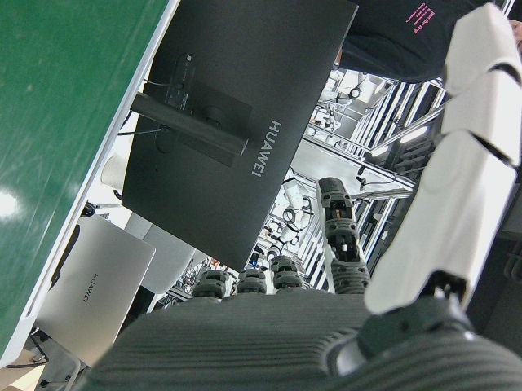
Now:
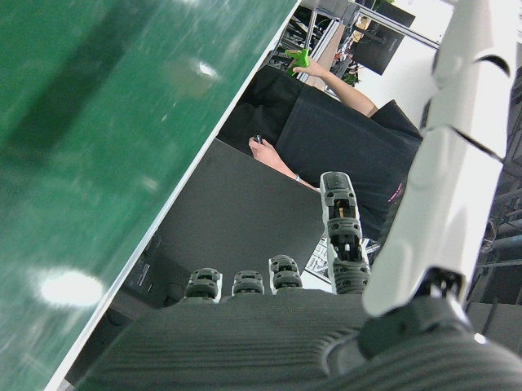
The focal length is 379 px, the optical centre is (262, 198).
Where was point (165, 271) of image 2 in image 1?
[202, 97]
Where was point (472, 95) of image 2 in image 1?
moved
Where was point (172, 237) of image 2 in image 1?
[205, 63]
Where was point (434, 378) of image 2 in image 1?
on the gripper
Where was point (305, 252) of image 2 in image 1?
[328, 57]
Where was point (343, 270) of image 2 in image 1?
on the gripper
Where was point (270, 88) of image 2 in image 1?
out of view
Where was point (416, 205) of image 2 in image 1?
on the gripper
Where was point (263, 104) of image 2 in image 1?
out of view
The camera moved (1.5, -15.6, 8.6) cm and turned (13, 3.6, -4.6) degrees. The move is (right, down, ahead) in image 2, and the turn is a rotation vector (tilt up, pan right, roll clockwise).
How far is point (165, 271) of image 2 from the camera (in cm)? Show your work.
In image 1: (202, 97)
Lens distortion: small
Without the rotation = (202, 97) rotated by (-13, -3.6, 4.6) degrees = (185, 179)
Shift in y = 179 - 271 = -92 px
Pixels from centre = 179 - 198 = -19 px
Depth = (focal length × move down - pixels from centre × move ahead) / shift = (379 × (-15.6) - (-19) × 8.6) / (-92) = (-5912.4 - (-163.4)) / (-92) = -5749 / (-92) = 62.5 cm
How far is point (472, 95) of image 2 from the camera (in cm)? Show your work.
In image 1: it moved, so can't triangulate
Depth by eye ≈ 7.7 cm
